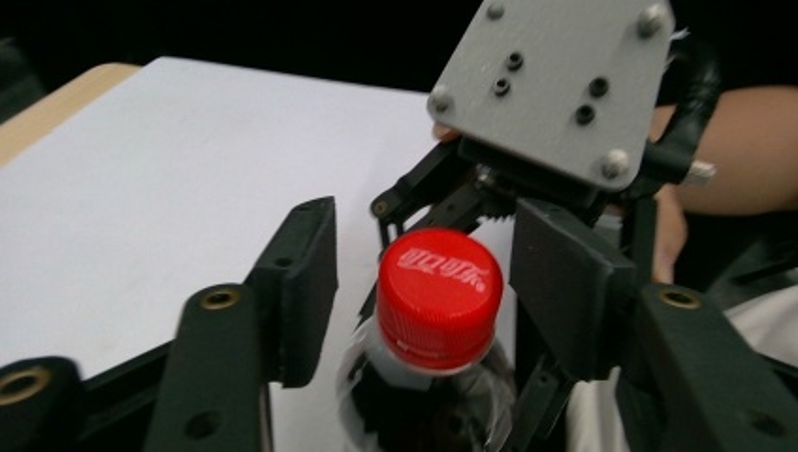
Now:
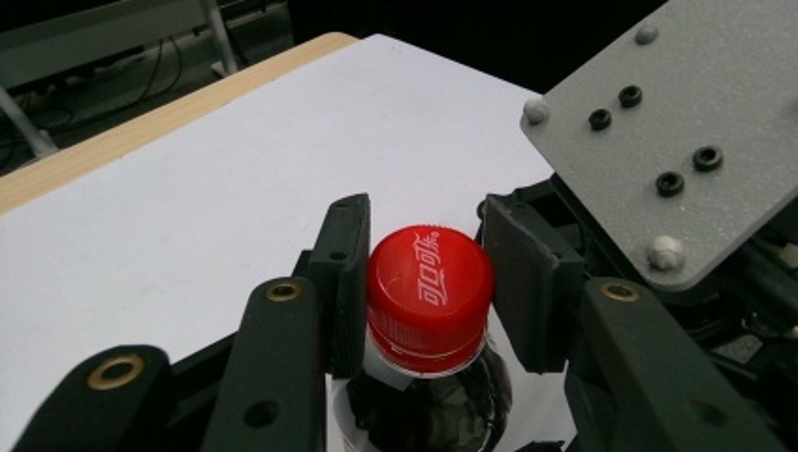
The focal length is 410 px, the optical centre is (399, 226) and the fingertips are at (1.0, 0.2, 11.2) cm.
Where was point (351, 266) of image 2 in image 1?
[294, 272]
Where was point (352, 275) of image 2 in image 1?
[297, 282]
